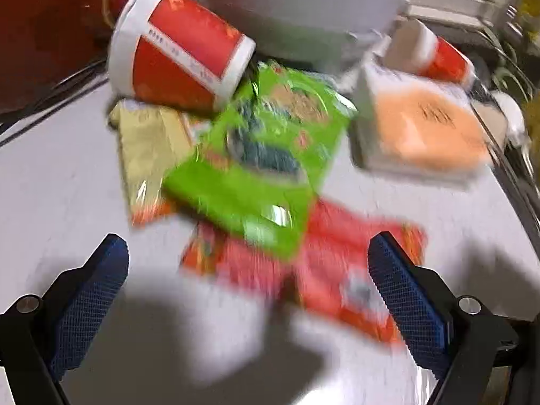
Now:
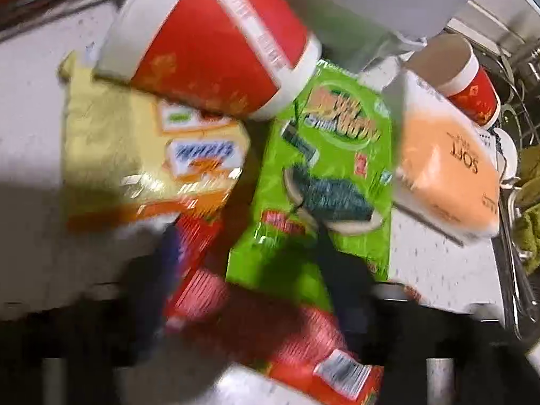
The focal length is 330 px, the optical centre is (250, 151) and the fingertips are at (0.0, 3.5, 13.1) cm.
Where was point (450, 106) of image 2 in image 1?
[411, 79]
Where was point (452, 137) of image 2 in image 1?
[421, 104]
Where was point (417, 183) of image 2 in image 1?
[401, 149]
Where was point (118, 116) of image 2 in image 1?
[157, 137]
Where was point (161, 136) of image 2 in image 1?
[189, 143]
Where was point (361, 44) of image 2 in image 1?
[327, 50]
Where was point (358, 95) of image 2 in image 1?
[313, 90]
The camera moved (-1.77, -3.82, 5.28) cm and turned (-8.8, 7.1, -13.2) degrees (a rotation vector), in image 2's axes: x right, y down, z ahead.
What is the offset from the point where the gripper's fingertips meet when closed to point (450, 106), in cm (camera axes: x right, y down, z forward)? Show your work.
Same point in image 1: (411, 79)
Lens distortion: too large to triangulate
Depth by eye ≈ 20.1 cm
Right of the camera ≈ 14.2 cm
Down from the camera ≈ -3.2 cm
Offset = (right, down, depth) − fingertips = (14.2, -3.2, 20.1) − (0.0, 3.5, 13.1) = (14.2, -6.7, 7.0) cm
Between the fingers? no
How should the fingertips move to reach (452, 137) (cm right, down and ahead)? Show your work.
Same point in image 1: (421, 104)
Lens distortion: too large to triangulate
Depth by eye ≈ 18.6 cm
Right of the camera ≈ 13.2 cm
Down from the camera ≈ -0.9 cm
Offset = (right, down, depth) − fingertips = (13.2, -0.9, 18.6) − (0.0, 3.5, 13.1) = (13.2, -4.4, 5.5) cm
Between the fingers? no
